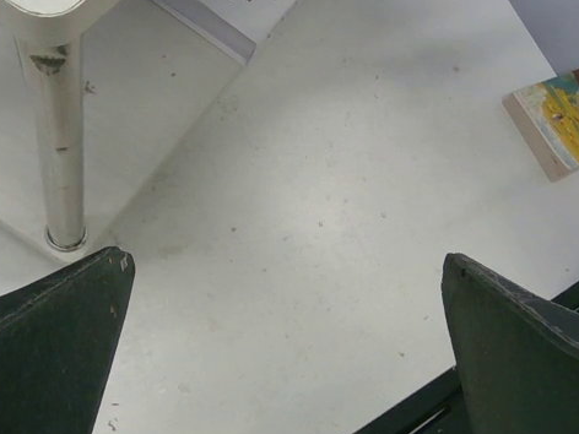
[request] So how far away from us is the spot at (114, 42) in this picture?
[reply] 0.479 m from the camera.
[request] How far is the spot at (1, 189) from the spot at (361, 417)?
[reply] I get 0.371 m.
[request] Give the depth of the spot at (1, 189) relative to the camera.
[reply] Around 0.407 m.
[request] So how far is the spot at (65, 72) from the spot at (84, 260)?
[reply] approx 0.102 m
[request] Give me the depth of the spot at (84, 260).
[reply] Around 0.133 m.
